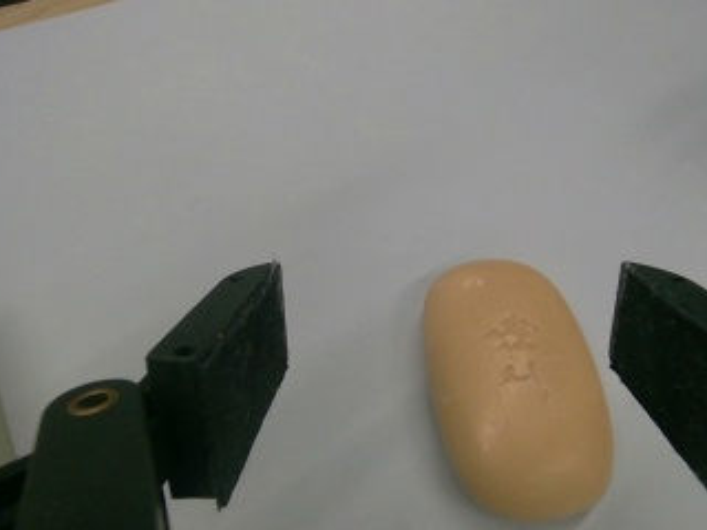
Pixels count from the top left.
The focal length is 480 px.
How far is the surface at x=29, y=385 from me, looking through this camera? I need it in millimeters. 180 mm.
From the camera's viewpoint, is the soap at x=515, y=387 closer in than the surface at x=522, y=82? Yes.
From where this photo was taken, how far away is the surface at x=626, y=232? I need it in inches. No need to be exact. 8 in.
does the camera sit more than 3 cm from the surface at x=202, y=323 Yes.
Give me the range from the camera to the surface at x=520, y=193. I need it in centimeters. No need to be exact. 23 cm.
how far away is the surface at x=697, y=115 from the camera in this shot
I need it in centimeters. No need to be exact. 26 cm.
